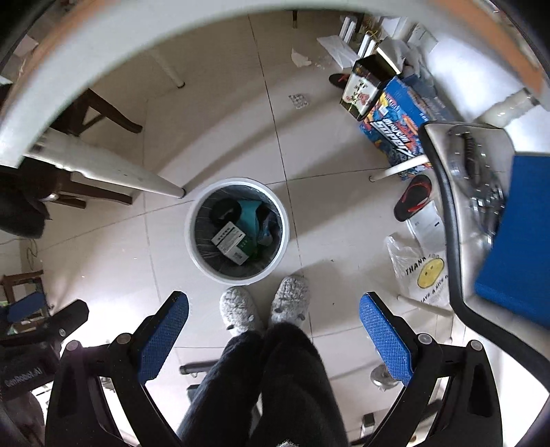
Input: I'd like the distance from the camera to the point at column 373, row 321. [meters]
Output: ~0.093 meters
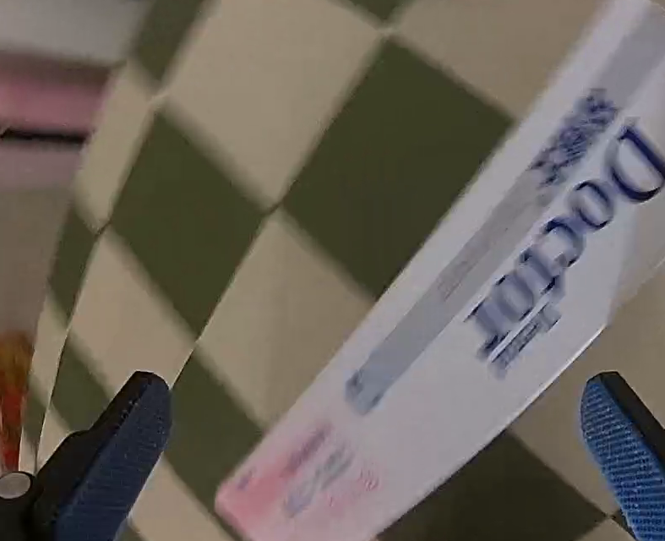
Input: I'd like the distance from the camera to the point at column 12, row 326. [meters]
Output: ~1.812 meters
